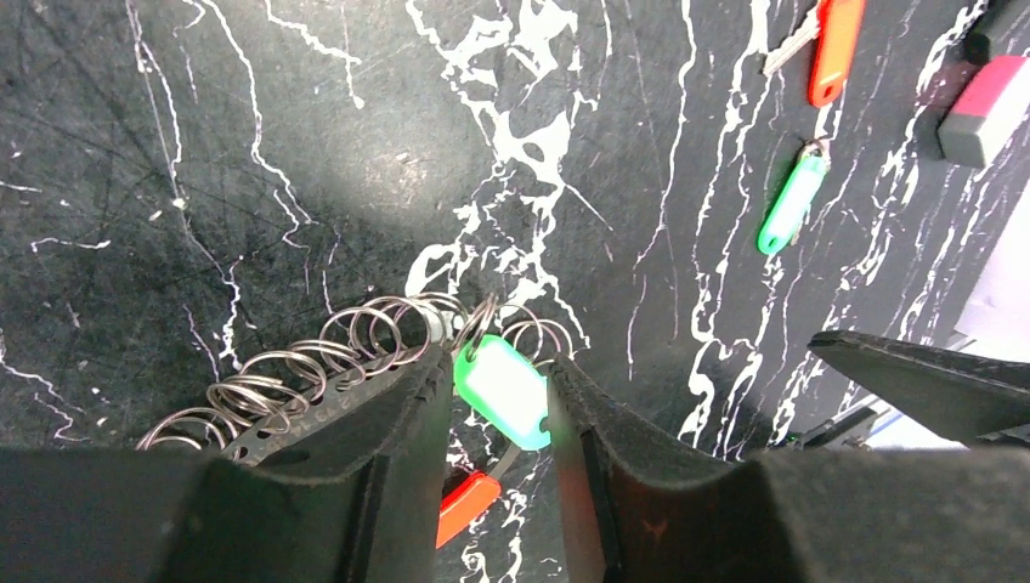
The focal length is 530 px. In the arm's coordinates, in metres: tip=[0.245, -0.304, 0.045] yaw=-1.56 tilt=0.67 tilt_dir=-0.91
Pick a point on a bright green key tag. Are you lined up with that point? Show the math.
Bright green key tag: pixel (498, 381)
Spot straight below the gripper: (473, 337)
Gap right in the picture ≈ 0.004 m
Gap up in the picture ≈ -0.014 m
Picture right, in the arm's axes = (cos(yaw), sin(yaw)) = (cos(-1.56), sin(-1.56)) = (0.011, -1.000)
Picture up, in the arm's axes = (-sin(yaw), cos(yaw)) = (1.000, 0.011)
Move = gap right × picture right + gap up × picture up = 0.004 × (0.011, -1.000) + (-0.014) × (1.000, 0.011) = (-0.014, -0.004) m
Target = tip + move = (0.245, -0.304) + (-0.014, -0.004) = (0.231, -0.308) m
Distance to move = √((-0.014)² + (-0.004)²) = 0.015 m
Lined up (within 0.02 m)? 0.015 < 0.02, so yes
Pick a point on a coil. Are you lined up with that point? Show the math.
Coil: pixel (358, 349)
Spot straight below the gripper: (473, 337)
Gap right in the picture ≈ -0.031 m
Gap up in the picture ≈ -0.003 m
Picture right, in the arm's axes = (cos(yaw), sin(yaw)) = (cos(-1.56), sin(-1.56)) = (0.011, -1.000)
Picture up, in the arm's axes = (-sin(yaw), cos(yaw)) = (1.000, 0.011)
Move = gap right × picture right + gap up × picture up = -0.031 × (0.011, -1.000) + (-0.003) × (1.000, 0.011) = (-0.003, 0.031) m
Target = tip + move = (0.245, -0.304) + (-0.003, 0.031) = (0.242, -0.273) m
Distance to move = √((-0.003)² + 0.031²) = 0.031 m
Lined up (within 0.02 m)? 0.031 ≥ 0.02, so no
